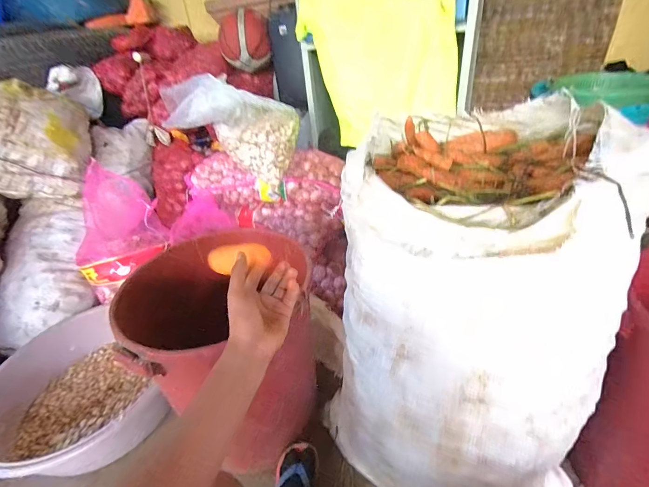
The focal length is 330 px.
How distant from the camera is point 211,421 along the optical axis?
13.68 inches

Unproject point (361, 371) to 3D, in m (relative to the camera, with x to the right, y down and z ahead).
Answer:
(0.072, 0.246, 0.625)

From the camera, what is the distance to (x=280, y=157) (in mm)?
1167

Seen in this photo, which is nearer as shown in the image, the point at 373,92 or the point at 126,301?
the point at 126,301

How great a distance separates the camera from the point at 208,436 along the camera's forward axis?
0.338 m

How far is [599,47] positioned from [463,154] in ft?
3.511

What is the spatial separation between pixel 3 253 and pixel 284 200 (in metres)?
1.027

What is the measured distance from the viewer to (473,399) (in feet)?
1.679

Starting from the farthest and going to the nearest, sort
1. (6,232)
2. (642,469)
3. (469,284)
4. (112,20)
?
(112,20) > (6,232) > (642,469) > (469,284)

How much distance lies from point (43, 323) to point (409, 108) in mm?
1500

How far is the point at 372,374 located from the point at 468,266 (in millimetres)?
270

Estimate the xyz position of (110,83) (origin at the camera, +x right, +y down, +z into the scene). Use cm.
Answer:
(-103.5, -77.4, 157.5)

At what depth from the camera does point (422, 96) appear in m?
1.124

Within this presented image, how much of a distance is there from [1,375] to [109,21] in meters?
1.840

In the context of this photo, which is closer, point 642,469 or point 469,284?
point 469,284

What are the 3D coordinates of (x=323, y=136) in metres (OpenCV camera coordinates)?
(-0.003, -0.464, 1.411)

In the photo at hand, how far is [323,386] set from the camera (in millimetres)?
1029

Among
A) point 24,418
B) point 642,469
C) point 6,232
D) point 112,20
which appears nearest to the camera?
point 642,469

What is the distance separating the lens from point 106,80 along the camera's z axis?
5.160 ft

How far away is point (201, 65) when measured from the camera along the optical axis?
139.6 centimetres

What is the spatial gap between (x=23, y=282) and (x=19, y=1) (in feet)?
4.867

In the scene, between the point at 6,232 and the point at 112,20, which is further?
the point at 112,20

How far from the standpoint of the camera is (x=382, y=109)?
1226 mm
